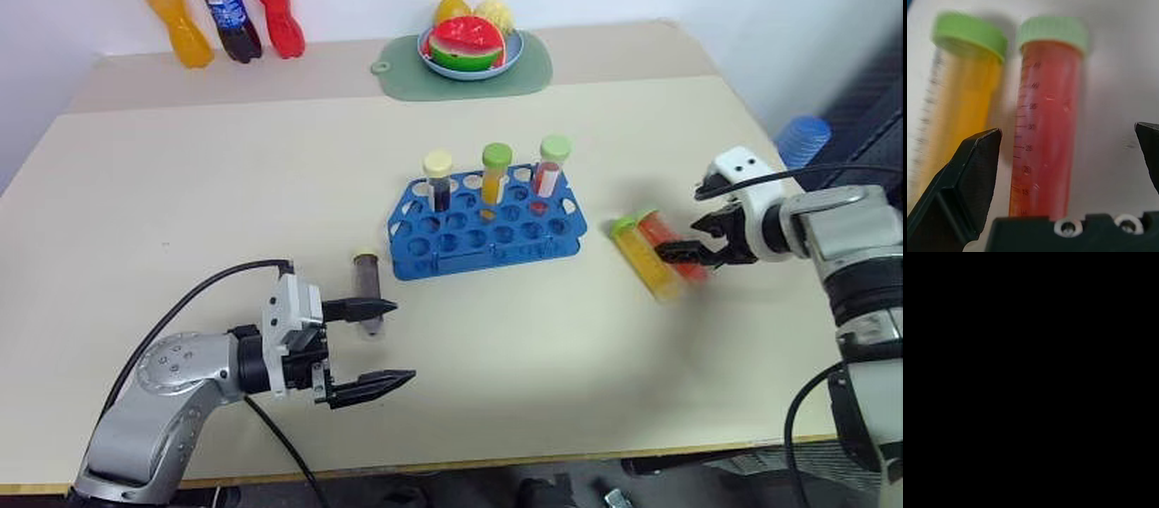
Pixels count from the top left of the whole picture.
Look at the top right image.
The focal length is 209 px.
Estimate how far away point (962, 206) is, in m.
0.064
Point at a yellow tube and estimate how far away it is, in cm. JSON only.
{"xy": [960, 105], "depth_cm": 10.4}
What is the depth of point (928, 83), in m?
0.116
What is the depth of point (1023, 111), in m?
0.098
